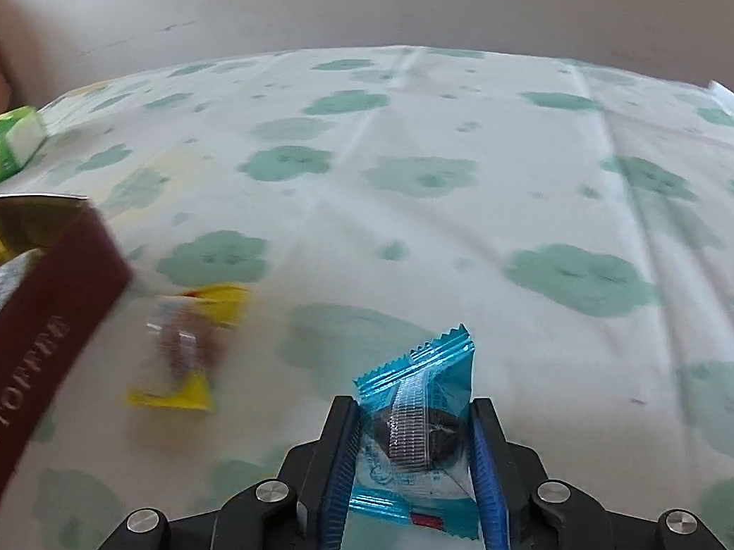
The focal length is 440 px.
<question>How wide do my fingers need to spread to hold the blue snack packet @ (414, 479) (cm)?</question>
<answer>2.6</answer>
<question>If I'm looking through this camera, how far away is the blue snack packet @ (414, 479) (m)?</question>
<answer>0.098</answer>
